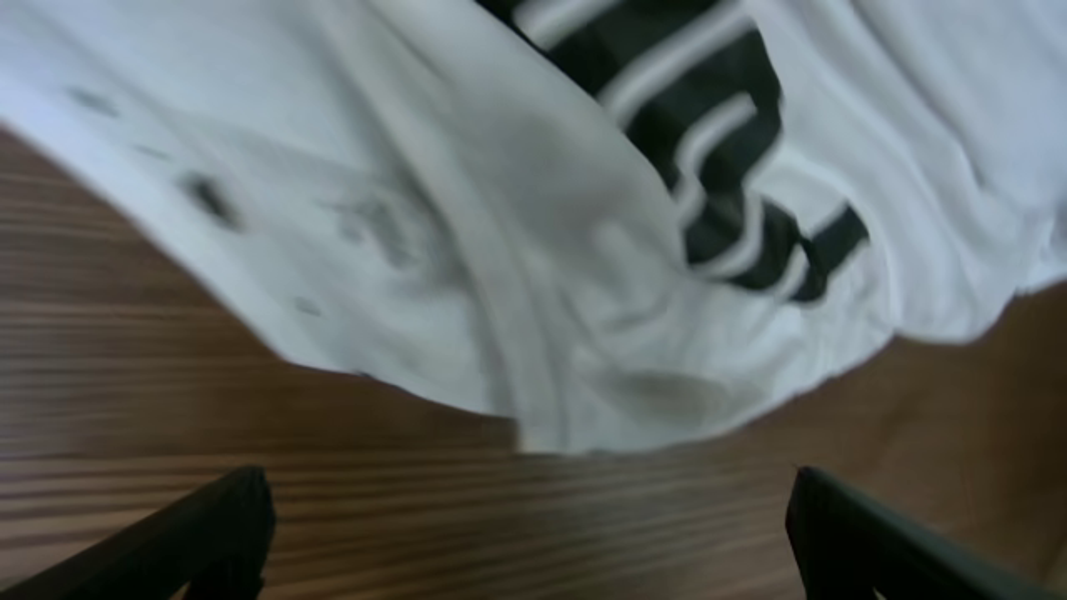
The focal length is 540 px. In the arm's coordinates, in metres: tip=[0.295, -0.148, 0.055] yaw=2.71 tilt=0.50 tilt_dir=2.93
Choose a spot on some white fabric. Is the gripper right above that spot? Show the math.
White fabric: pixel (450, 260)
Going straight down, the gripper lands at: (414, 344)
Error right in the image ~ 0.011 m
Error up in the image ~ 0.024 m
Image right, in the arm's axes = (cos(yaw), sin(yaw)) = (cos(2.71), sin(2.71)) = (-0.908, 0.418)
Image up, in the arm's axes = (-sin(yaw), cos(yaw)) = (-0.418, -0.908)
Move = error right * image right + error up * image up = 0.011 * (-0.908, 0.418) + 0.024 * (-0.418, -0.908) = (-0.020, -0.017) m
New position = tip + move = (0.295, -0.148) + (-0.020, -0.017) = (0.275, -0.165) m
Distance to move = sqrt((-0.020)**2 + (-0.017)**2) = 0.026 m
Lined up (within 0.02 m)? 0.026 >= 0.02, so no
